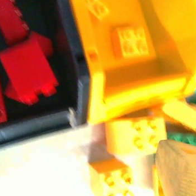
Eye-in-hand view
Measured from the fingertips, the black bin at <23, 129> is 4 inches away.
